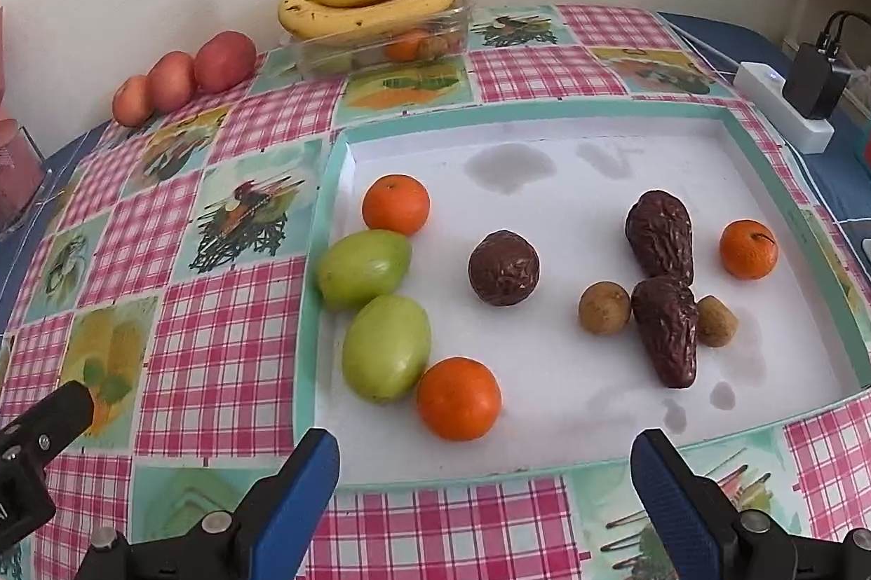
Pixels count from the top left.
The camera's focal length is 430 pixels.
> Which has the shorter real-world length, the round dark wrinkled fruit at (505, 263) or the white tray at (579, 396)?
round dark wrinkled fruit
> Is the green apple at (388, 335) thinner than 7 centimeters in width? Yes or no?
Yes
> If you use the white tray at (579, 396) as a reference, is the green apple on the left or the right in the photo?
left
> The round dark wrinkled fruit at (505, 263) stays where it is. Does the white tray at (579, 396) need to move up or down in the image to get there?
up
